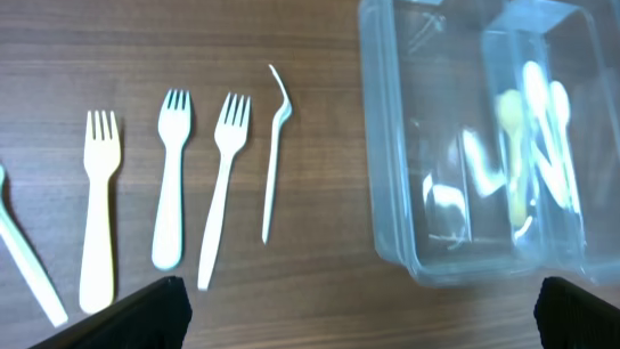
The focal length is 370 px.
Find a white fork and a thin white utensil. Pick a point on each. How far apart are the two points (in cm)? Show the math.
White fork: at (231, 129), depth ≈ 33.7 cm
Thin white utensil: at (173, 127), depth ≈ 32.5 cm
Gap across the image ≈ 4.7 cm
Depth gap = 33.7 - 32.5 = 1.2 cm
Total distance = √(gap across the image² + depth gap²) = √(4.7² + 1.2²) = 4.9 cm
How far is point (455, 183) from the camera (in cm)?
41.2
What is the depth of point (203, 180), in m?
0.33
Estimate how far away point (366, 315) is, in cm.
35.1
